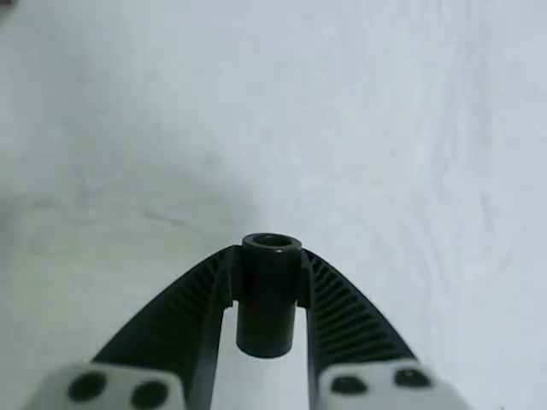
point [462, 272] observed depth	6.1 inches.
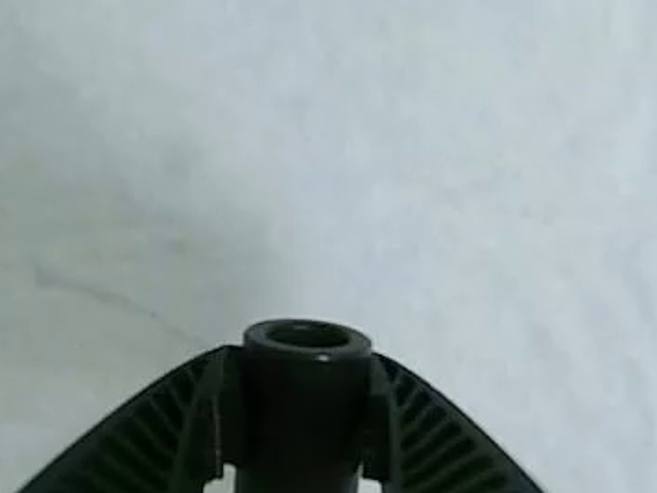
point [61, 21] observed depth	6.0 inches.
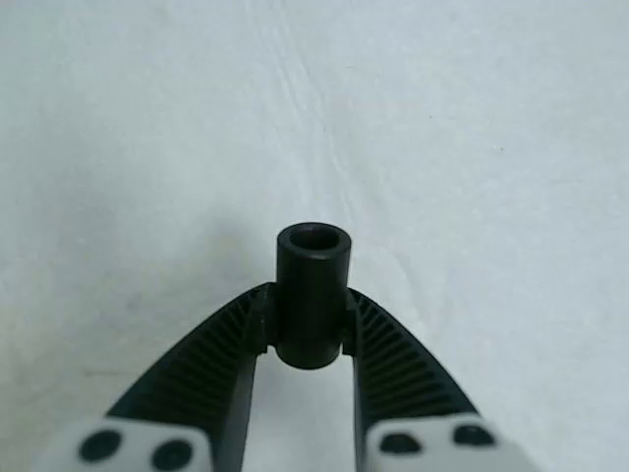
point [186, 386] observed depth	3.5 inches.
